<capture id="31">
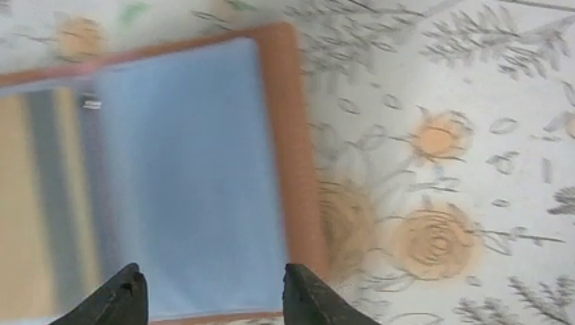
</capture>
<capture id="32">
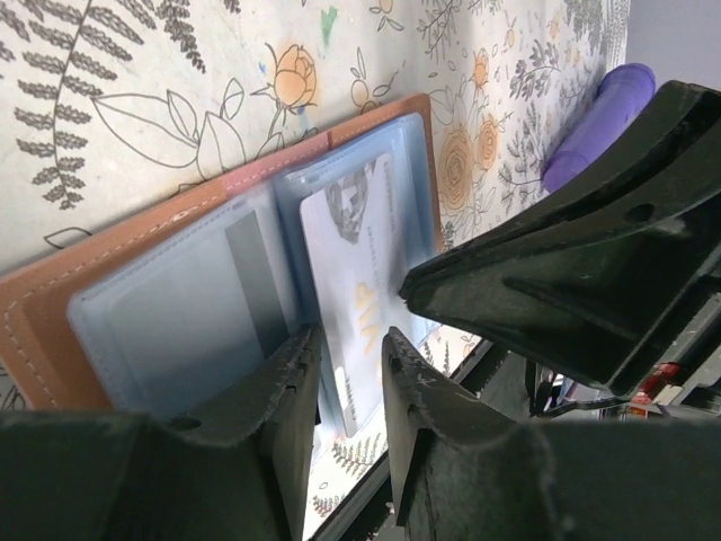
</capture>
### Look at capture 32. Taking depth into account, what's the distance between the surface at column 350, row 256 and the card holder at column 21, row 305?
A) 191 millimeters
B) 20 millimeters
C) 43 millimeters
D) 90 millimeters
D

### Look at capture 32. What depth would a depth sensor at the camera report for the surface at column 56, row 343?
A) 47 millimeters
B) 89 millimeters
B

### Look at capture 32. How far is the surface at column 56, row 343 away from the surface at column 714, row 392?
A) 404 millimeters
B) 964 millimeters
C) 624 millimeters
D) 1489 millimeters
A

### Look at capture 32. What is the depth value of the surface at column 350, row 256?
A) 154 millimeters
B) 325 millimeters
A

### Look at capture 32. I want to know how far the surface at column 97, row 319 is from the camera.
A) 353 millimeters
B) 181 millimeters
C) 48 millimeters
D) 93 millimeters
D

